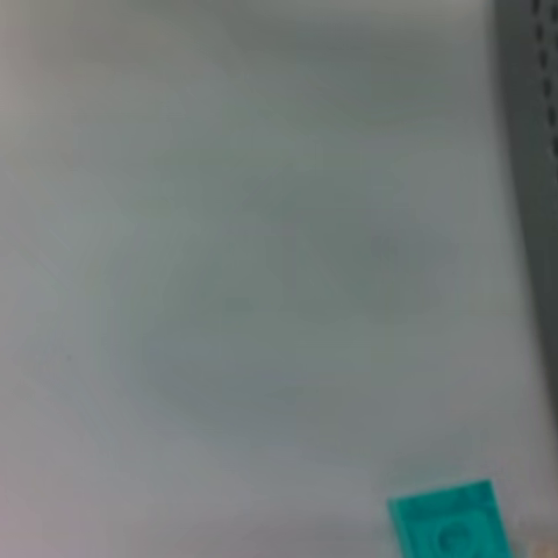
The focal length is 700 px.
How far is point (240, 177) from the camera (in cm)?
25.9
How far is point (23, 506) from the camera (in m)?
0.221
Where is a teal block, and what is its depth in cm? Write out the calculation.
Position in the image: (456, 522)
Edge pixels: (399, 539), (500, 518)
Span in the image = √((500 - 399)² + (539 - 518)²) = 103 px
Real span ≈ 3.5 cm
Distance from the camera = focal length · real span / span in the image = 700 · 3.5 / 103 = 23.8 cm
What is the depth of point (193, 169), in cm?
25.7
